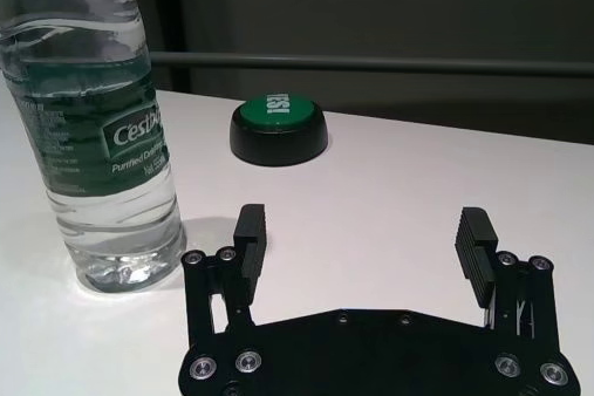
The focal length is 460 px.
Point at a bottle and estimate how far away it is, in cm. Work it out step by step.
Location: (89, 100)
Endpoints: (13, 99), (149, 57)
Size in pixels = √((149 - 13)² + (99 - 57)²) = 142 px
Actual size ≈ 6.1 cm
Distance = focal length × actual size / size in pixels = 460 × 6.1 / 142 = 19.8 cm
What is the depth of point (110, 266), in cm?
24.9
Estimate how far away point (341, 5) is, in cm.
86.8
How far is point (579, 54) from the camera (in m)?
0.853
